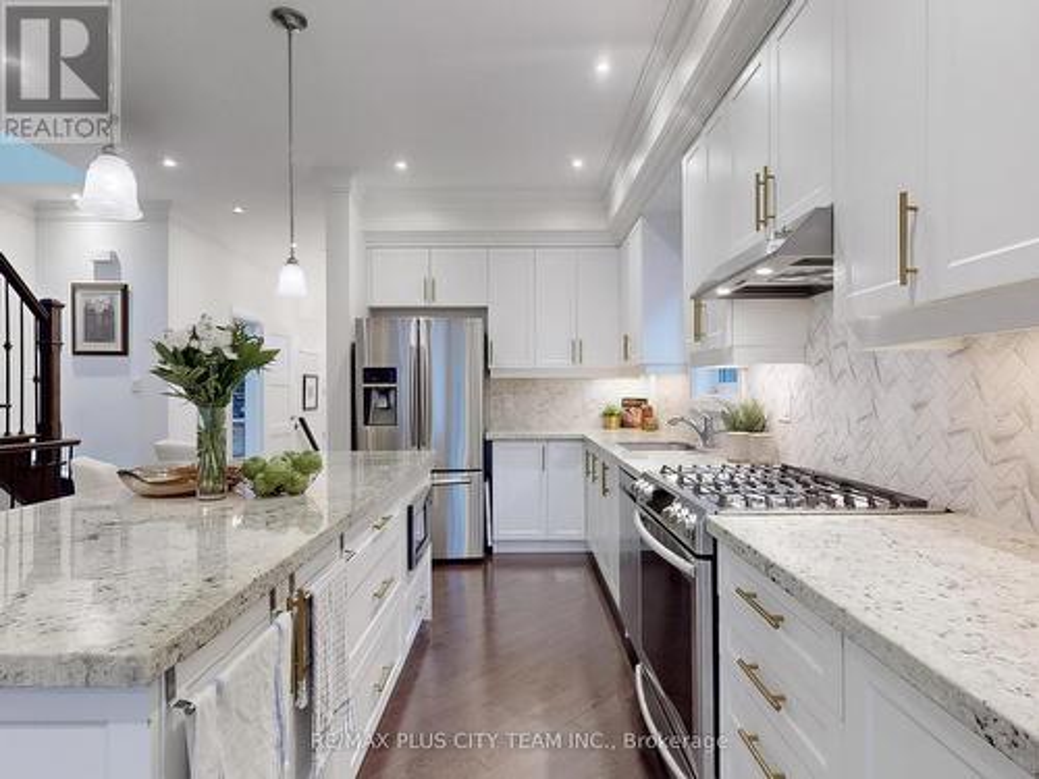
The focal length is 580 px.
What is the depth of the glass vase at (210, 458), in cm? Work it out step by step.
Edge pixels: (212, 406), (212, 499)
Real span ≈ 26.9 cm
Span in pixels = 499 − 406 = 93 px
Depth = focal length × real span ÷ span in pixels = 580 × 26.9 ÷ 93 = 167.8 cm
